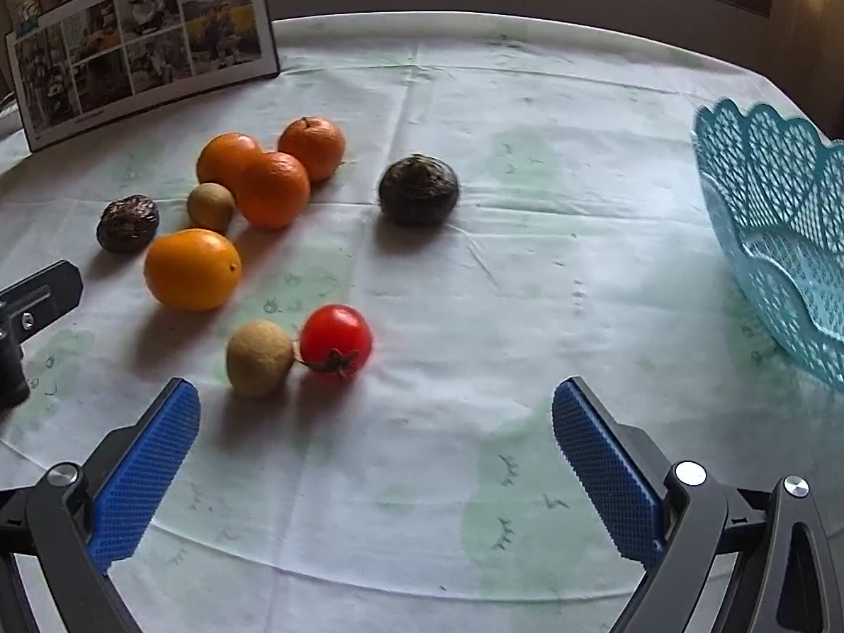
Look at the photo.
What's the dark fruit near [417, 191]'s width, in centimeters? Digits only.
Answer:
3.9
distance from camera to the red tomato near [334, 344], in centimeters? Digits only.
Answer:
14.6
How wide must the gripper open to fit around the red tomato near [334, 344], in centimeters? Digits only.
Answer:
2.5
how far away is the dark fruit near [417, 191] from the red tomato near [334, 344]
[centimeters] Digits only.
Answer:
9.0
